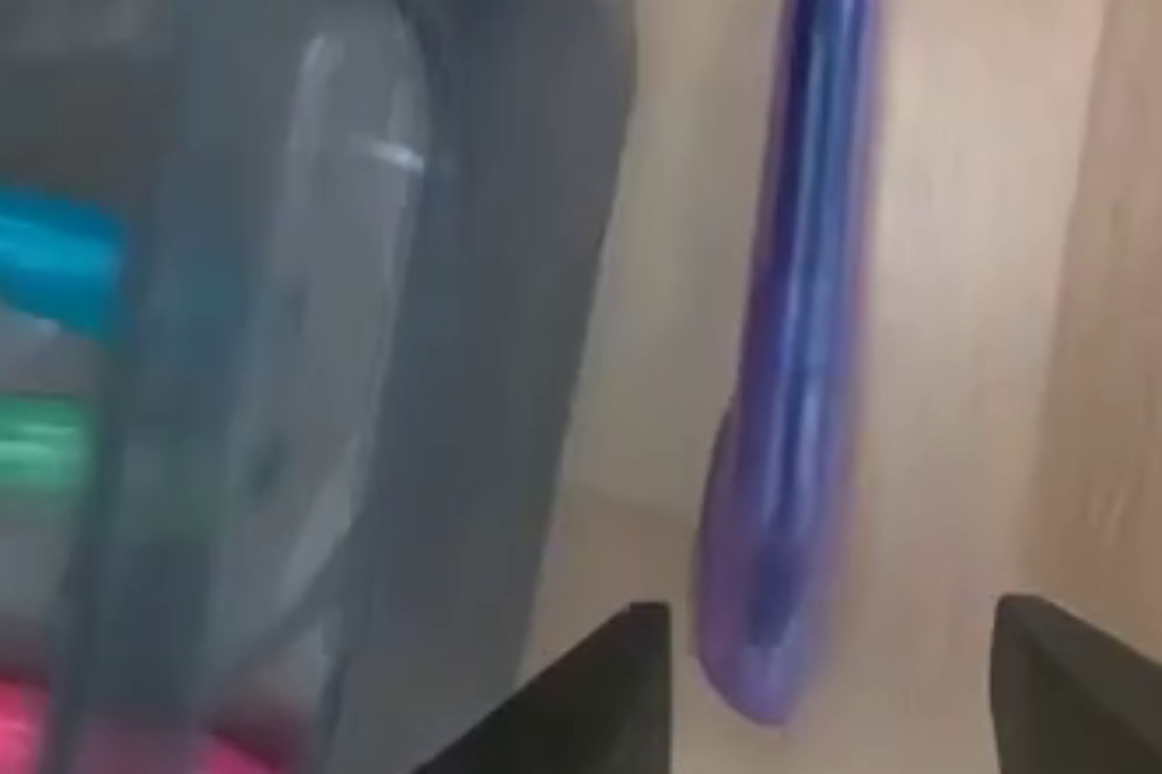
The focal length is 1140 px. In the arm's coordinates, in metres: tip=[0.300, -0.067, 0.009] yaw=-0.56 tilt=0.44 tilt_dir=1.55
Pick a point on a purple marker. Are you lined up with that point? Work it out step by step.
Purple marker: at (768, 544)
Going straight down, the gripper lands at: (868, 617)
Error right in the picture: about -0.011 m
Error up in the picture: about 0.008 m
Picture right, in the arm's axes = (cos(yaw), sin(yaw)) = (cos(-0.56), sin(-0.56)) = (0.847, -0.531)
Picture up, in the arm's axes = (-sin(yaw), cos(yaw)) = (0.531, 0.847)
Move = error right * picture right + error up * picture up = -0.011 * (0.847, -0.531) + 0.008 * (0.531, 0.847) = (-0.005, 0.013) m
Goal = tip + move = (0.300, -0.067) + (-0.005, 0.013) = (0.295, -0.054) m
Distance to move = sqrt((-0.005)^2 + 0.013^2) = 0.014 m
Lined up (within 0.02 m)? 0.014 < 0.02, so yes
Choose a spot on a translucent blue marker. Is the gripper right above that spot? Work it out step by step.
Translucent blue marker: at (15, 239)
Going straight down, the gripper lands at: (868, 617)
Error right in the picture: about -0.098 m
Error up in the picture: about 0.044 m
Picture right, in the arm's axes = (cos(yaw), sin(yaw)) = (cos(-0.56), sin(-0.56)) = (0.847, -0.531)
Picture up, in the arm's axes = (-sin(yaw), cos(yaw)) = (0.531, 0.847)
Move = error right * picture right + error up * picture up = -0.098 * (0.847, -0.531) + 0.044 * (0.531, 0.847) = (-0.060, 0.089) m
Goal = tip + move = (0.300, -0.067) + (-0.060, 0.089) = (0.240, 0.022) m
Distance to move = sqrt((-0.060)^2 + 0.089^2) = 0.107 m
Lined up (within 0.02 m)? 0.107 >= 0.02, so no
